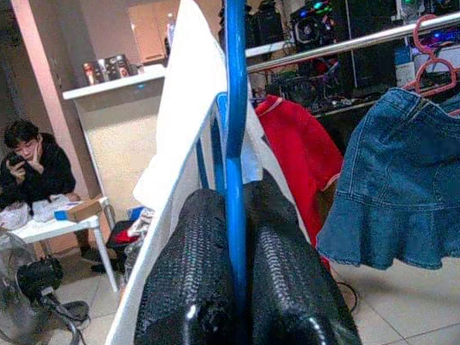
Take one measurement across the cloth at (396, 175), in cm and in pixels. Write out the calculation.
Real size ≈ 32.8 cm
Endpoints: (396, 89), (396, 258)
Size in the image = 258 − 89 = 169 px
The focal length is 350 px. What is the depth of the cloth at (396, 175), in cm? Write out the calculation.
Distance = focal length × real size ÷ size in the image = 350 × 32.8 ÷ 169 = 67.9 cm
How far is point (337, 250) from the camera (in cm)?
64.2
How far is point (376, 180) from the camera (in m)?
0.643
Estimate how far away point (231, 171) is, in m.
0.077
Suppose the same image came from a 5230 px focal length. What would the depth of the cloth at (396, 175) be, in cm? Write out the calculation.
Distance = focal length × real size ÷ size in the image = 5230 × 32.8 ÷ 169 = 1015.1 cm
